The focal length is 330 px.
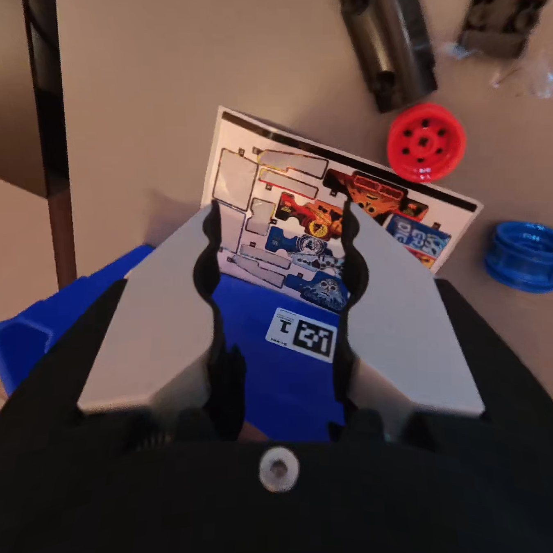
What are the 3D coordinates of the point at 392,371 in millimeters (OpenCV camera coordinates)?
(24, 19, 69)

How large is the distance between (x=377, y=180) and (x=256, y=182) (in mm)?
67

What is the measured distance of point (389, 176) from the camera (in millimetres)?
161

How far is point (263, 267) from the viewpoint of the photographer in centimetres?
22.0

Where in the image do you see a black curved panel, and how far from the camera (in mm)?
[384, 25], 117 mm

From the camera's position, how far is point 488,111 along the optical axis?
0.133 m

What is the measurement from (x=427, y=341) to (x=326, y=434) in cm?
9.2

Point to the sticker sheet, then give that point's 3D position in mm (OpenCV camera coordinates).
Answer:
[314, 208], at (21, -40, 184)

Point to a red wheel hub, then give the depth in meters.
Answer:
[425,142], 0.138 meters

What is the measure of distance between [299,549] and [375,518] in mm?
11

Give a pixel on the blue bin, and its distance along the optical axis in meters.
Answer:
[271, 391], 0.161 meters

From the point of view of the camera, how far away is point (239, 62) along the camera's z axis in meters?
0.149

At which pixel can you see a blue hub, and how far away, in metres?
(529, 255), 0.136 metres

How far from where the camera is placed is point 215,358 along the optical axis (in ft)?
0.242

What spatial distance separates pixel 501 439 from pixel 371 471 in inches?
1.00

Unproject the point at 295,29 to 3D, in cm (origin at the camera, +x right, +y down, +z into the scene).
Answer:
(0.9, -11.1, 13.4)

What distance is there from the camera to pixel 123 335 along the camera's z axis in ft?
0.254

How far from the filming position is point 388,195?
0.550ft

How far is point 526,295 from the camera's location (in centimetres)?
17.9
